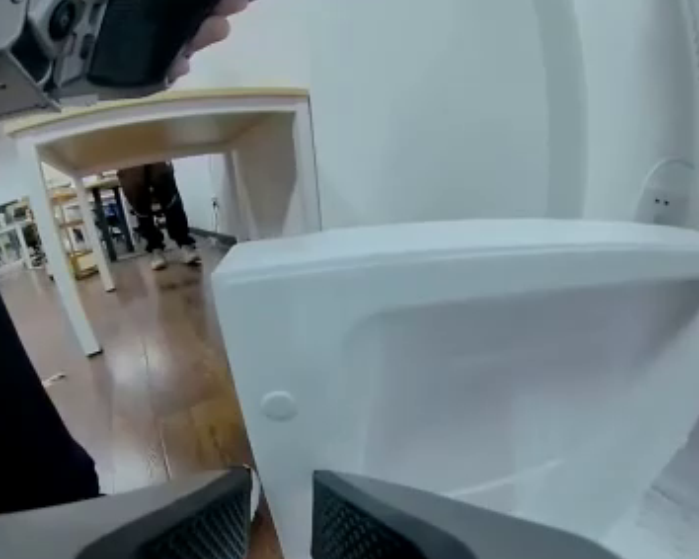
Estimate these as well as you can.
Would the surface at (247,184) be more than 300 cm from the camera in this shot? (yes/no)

no

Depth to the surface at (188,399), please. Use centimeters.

The surface at (188,399) sits about 55.3 cm away.

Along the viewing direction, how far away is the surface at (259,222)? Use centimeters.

161.3 cm, roughly.

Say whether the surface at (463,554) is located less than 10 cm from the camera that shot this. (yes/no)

yes

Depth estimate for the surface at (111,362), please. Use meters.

It's roughly 0.680 m from the lens.

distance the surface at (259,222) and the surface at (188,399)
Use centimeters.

~122.1 cm

